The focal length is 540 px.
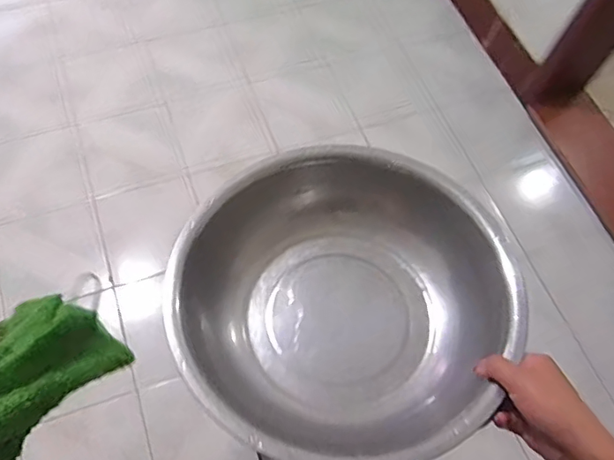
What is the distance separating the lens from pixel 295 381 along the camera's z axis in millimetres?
583

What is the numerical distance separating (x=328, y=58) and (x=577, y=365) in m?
1.290

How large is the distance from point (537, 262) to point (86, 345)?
1473 millimetres

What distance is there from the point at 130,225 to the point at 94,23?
31.74 inches

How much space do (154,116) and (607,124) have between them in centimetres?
150.3

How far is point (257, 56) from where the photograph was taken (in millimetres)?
1923

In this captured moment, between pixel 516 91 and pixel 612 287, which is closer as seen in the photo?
pixel 612 287

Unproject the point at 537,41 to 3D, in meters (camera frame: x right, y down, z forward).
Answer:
(0.753, -0.618, 1.781)

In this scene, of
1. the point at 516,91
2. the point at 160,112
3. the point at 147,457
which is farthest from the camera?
the point at 516,91

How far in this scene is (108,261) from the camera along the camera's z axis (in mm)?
1575

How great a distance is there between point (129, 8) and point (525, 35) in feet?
4.628

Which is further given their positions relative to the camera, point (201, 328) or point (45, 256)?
point (45, 256)

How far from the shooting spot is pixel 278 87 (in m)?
1.825

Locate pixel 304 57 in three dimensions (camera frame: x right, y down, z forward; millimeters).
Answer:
(-9, -633, 1963)

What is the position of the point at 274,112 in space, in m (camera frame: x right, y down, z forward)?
(-0.109, -0.394, 1.787)

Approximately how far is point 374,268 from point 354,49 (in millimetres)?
1509

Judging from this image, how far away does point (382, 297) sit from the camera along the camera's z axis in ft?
2.086

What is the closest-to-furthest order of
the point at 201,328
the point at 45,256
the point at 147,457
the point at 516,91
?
the point at 201,328, the point at 147,457, the point at 45,256, the point at 516,91

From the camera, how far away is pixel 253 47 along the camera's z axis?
1937mm

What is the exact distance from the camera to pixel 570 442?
438 millimetres

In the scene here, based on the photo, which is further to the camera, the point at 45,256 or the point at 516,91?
the point at 516,91

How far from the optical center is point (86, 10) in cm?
187.3

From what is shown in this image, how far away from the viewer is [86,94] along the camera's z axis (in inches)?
69.85
